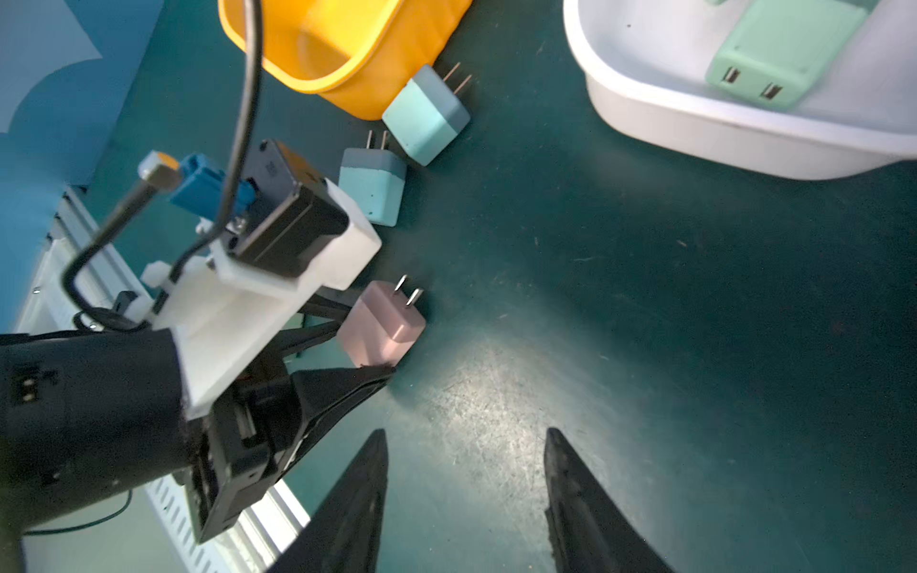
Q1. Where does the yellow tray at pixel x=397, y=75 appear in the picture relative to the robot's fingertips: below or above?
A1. above

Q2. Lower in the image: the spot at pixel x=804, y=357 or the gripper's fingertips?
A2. the gripper's fingertips

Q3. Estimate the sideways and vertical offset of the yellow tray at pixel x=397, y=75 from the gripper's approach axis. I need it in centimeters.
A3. 4.5 cm to the left; 10.2 cm up

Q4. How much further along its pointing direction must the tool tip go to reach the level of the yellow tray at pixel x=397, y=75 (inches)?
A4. 6.9 in

